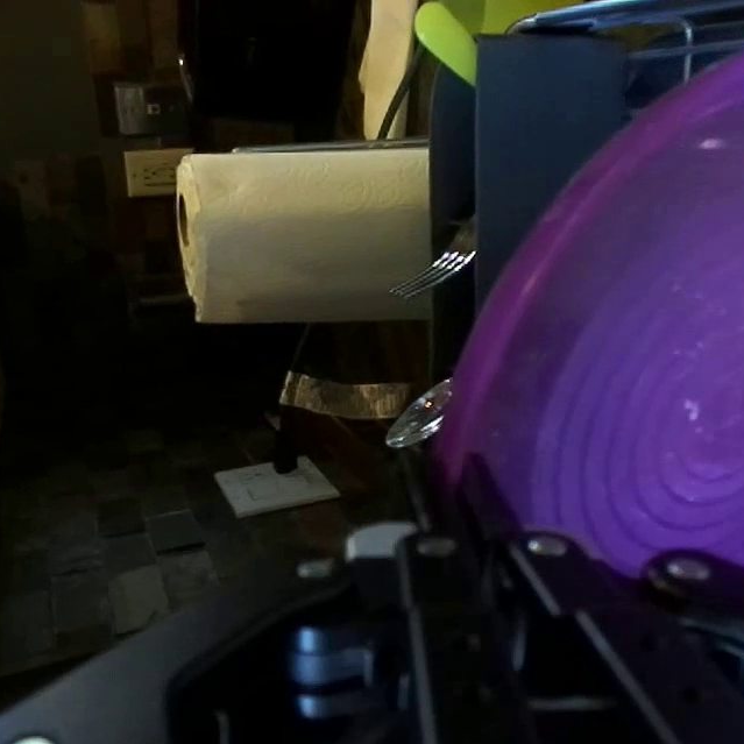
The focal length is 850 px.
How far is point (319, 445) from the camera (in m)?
1.014
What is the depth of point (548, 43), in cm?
47.1
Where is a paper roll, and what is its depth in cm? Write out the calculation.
Pixel: (304, 222)
Edge pixels: (301, 152), (306, 321)
Span in the image = sqrt((306 - 301)**2 + (321 - 152)**2) = 169 px
Real span ~ 13.3 cm
Depth = focal length * real span / span in the image = 850 * 13.3 / 169 = 66.9 cm
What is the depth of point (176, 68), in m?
1.477
